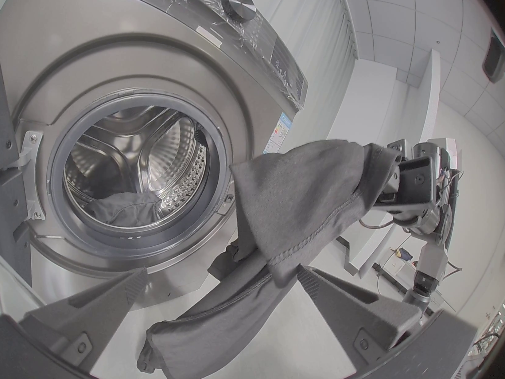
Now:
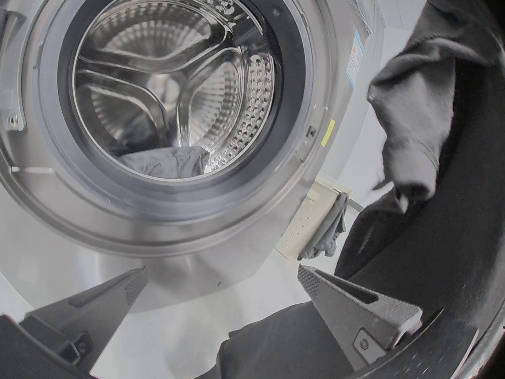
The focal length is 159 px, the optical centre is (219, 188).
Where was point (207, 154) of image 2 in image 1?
[159, 200]
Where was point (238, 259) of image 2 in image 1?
[181, 277]
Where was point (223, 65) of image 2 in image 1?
[180, 119]
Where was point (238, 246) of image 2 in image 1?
[180, 269]
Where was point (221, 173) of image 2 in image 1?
[167, 222]
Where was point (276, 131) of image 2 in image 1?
[204, 196]
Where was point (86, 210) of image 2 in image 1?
[82, 255]
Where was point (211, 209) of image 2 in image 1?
[156, 250]
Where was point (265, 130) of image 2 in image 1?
[198, 192]
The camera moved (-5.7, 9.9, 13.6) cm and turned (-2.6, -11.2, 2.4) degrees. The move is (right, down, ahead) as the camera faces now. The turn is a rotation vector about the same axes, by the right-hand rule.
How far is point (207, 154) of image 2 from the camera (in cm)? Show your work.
In image 1: (159, 200)
Lens distortion: small
Corrected for the turn = (159, 200) rotated by (2.6, 11.2, -2.4) degrees = (193, 194)
Disparity in y = 194 - 154 = 40 px
Pixels from centre = 194 - 188 = 6 px
Depth = (focal length * move down - pixels from centre * move ahead) / disparity = (159 * 9.9 - 6 * 13.6) / 40 = (1574.1 - 81.6) / 40 = 1492.5 / 40 = 37.3 cm
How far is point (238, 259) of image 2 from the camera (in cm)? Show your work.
In image 1: (181, 277)
Lens distortion: too large to triangulate
Estimated depth ~ 33.5 cm
